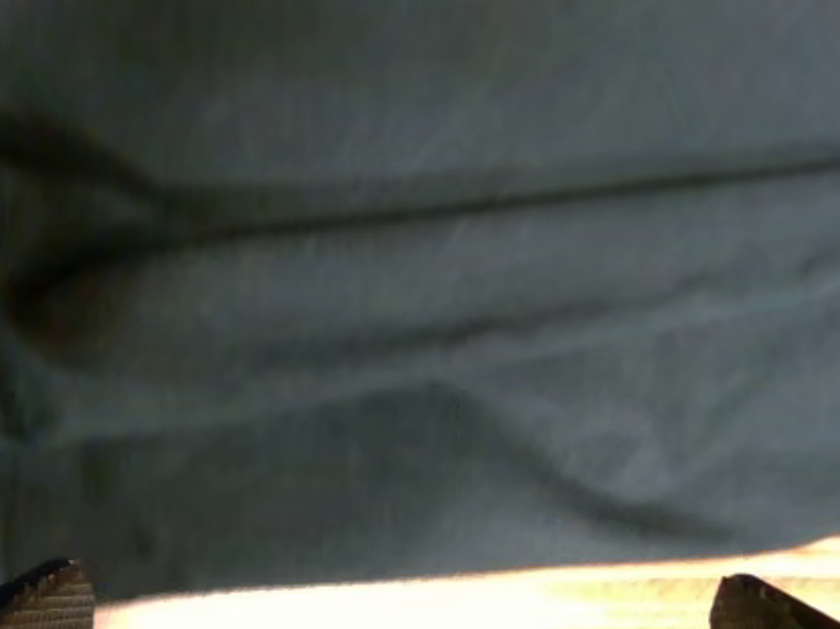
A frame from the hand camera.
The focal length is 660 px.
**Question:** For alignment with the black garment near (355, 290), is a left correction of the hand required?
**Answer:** yes

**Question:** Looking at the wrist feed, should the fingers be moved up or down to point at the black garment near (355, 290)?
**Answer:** up

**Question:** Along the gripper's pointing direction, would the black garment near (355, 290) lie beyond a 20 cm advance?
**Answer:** no

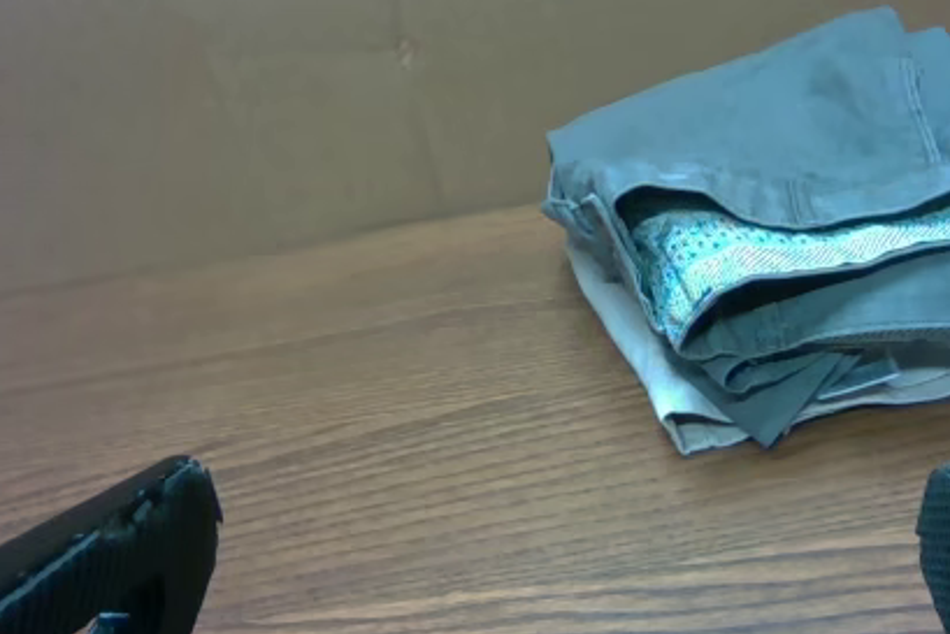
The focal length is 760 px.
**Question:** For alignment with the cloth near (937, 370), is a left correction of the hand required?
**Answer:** no

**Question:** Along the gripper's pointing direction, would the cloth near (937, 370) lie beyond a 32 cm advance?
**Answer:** no

